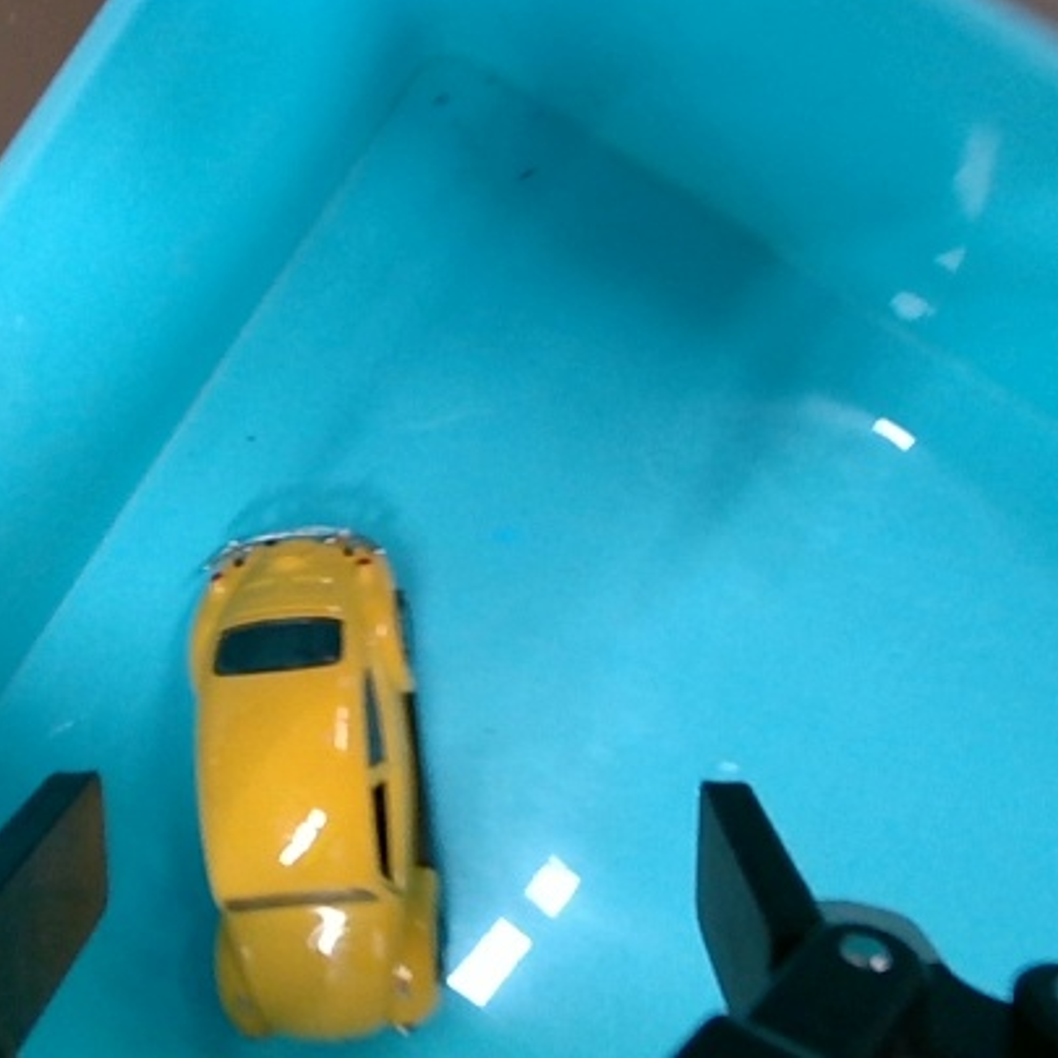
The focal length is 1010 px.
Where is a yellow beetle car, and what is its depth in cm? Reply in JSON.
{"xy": [309, 785], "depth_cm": 19.3}
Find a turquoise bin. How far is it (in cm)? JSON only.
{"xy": [792, 359], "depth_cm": 22.6}
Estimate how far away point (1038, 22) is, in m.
0.230
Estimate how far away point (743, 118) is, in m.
0.197
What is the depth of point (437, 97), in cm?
23.5
